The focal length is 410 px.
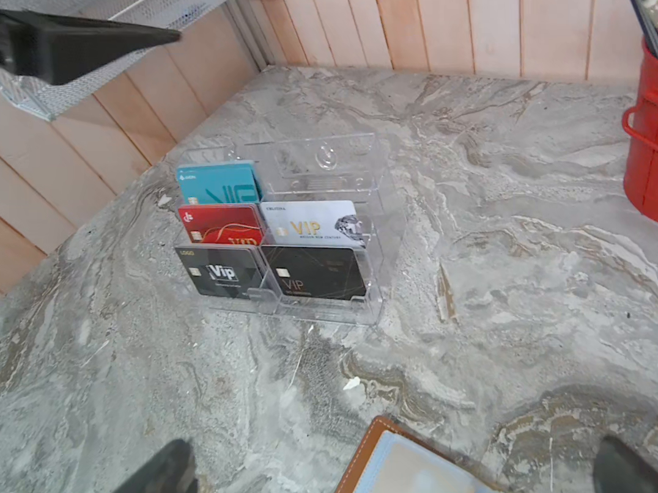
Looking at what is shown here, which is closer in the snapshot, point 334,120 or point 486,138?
point 486,138

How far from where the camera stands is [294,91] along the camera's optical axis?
2.101ft

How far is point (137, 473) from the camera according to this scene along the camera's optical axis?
88 mm

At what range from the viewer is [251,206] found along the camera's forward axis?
352 mm

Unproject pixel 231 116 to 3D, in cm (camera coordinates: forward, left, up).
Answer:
(66.6, 14.7, 19.2)

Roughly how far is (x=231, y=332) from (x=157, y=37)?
0.231m

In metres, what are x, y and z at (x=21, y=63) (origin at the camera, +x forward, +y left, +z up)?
(0.196, 0.129, 0.075)

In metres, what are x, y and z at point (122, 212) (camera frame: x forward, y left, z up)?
(0.598, 0.269, 0.045)

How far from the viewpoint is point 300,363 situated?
0.333 meters

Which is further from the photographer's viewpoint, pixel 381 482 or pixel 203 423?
pixel 203 423

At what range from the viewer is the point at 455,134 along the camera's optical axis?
0.431 meters

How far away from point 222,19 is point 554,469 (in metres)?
0.765

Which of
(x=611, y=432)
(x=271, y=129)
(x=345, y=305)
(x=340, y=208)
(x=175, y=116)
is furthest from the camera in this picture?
(x=175, y=116)

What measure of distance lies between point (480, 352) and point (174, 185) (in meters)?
0.464

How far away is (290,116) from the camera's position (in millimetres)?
595

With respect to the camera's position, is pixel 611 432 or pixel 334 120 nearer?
pixel 611 432

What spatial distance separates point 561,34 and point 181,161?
0.524 m

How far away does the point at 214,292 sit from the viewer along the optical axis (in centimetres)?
41.1

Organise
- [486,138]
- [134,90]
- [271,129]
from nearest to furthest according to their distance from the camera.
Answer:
[486,138]
[271,129]
[134,90]

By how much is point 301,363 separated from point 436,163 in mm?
227

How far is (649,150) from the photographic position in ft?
0.815

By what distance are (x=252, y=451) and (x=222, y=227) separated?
6.83 inches

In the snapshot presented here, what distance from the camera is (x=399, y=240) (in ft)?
1.207
